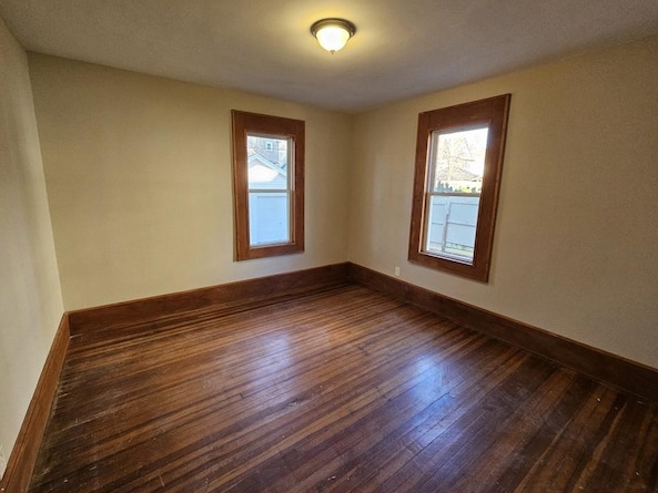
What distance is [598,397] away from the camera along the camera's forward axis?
219cm

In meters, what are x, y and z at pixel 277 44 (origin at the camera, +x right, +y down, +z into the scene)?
(-0.38, -1.50, 2.19)

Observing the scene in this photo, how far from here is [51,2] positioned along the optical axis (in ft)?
5.52

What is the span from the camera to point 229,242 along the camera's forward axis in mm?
3575

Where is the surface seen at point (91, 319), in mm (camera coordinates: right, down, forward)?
(-2283, 701, 2856)

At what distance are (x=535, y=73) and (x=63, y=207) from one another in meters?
4.25

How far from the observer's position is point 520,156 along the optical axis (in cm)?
268

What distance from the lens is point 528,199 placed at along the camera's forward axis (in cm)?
268

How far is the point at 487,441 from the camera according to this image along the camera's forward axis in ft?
5.83

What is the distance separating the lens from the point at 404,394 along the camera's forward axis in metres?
2.15

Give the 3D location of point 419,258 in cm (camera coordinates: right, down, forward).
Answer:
(111, 15, 367)

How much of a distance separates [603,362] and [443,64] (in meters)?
2.70

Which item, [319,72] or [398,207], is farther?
[398,207]

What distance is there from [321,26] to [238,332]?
2675 mm

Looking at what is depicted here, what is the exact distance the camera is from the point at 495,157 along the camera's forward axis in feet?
9.29

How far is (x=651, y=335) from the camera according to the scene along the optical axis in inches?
84.5

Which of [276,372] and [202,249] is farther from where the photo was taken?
[202,249]

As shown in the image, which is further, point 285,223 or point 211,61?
point 285,223

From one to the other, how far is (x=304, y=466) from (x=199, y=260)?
97.9 inches

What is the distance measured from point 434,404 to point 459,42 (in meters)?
2.55

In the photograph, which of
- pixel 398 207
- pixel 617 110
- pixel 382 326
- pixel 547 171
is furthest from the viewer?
pixel 398 207

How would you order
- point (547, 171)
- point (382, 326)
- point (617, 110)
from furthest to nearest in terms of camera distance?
point (382, 326) > point (547, 171) > point (617, 110)

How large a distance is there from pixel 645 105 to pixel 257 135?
11.2ft
